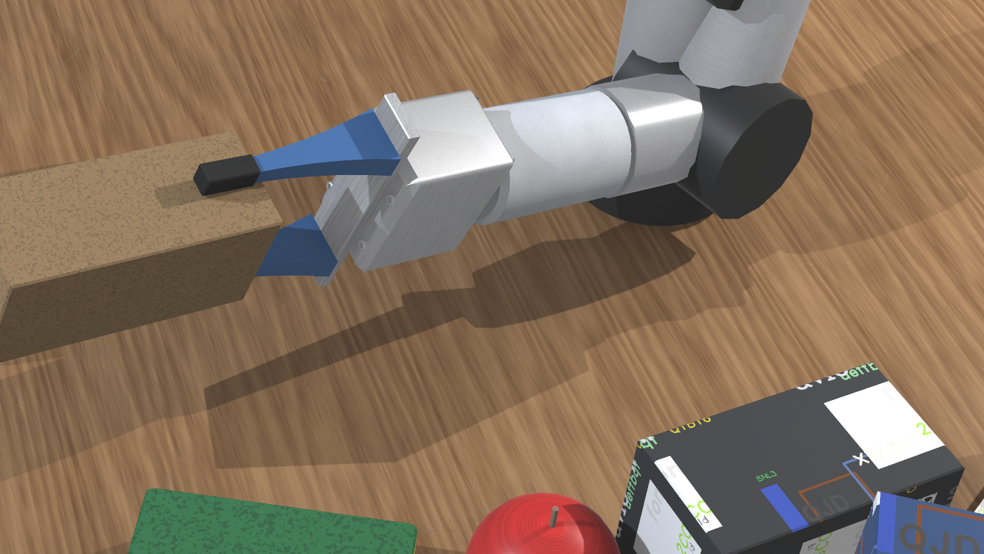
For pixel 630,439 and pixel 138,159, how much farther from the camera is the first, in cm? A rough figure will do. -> 12 centimetres.
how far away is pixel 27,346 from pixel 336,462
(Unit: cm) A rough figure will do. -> 16 centimetres.
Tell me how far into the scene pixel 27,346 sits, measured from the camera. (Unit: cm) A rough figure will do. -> 74 centimetres.
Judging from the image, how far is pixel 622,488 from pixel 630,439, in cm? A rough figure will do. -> 3 centimetres.
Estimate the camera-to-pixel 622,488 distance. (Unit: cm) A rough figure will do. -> 85 centimetres.
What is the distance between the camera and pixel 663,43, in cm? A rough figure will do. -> 92 centimetres.
